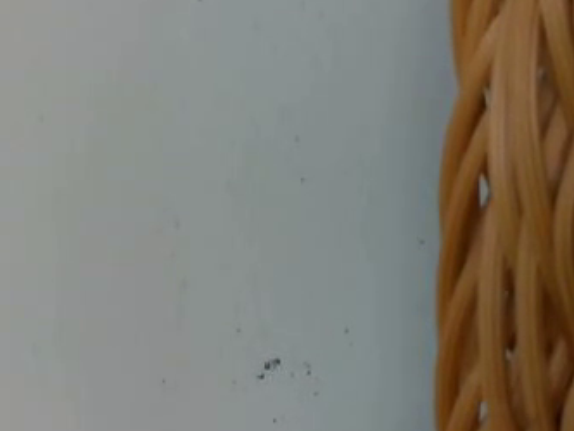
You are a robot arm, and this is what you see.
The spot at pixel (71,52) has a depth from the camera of 0.223m.
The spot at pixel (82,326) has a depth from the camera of 0.225m.
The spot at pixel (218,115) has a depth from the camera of 0.249m.
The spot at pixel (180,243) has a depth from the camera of 0.242m.
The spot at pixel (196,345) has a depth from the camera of 0.246m.
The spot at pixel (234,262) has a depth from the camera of 0.253m.
